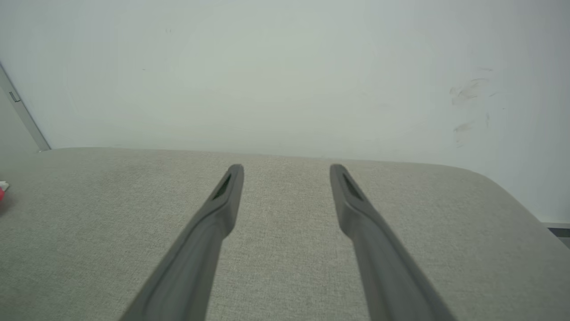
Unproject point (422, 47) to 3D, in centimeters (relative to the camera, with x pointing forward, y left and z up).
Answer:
(48.1, -31.2, 24.8)

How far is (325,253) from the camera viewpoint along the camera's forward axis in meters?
0.254

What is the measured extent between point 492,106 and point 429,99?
156mm

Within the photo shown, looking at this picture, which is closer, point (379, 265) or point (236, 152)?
point (379, 265)

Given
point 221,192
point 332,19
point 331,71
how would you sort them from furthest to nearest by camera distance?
point 331,71
point 332,19
point 221,192

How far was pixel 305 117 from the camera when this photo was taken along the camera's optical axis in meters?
0.595

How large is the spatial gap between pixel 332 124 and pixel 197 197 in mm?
400

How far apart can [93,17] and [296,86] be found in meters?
0.569

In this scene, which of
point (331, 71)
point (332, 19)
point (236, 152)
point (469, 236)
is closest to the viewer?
point (469, 236)

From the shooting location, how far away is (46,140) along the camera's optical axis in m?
0.787

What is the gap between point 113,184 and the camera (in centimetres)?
37.7

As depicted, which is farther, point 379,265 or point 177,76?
point 177,76

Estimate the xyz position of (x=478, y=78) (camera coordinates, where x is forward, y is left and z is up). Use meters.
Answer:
(0.492, -0.455, 0.184)

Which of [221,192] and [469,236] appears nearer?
[221,192]

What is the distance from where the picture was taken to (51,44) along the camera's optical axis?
0.598 metres

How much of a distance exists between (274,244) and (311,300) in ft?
0.243

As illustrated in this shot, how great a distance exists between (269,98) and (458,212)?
0.467 m

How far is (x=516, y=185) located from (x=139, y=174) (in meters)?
0.970

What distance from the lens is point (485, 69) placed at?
48.1 centimetres

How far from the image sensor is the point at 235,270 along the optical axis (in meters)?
0.236

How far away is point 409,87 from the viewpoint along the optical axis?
20.59 inches

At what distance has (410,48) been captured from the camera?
1.596 feet

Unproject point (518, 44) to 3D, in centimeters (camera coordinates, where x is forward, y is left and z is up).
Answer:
(44.9, -51.8, 24.8)
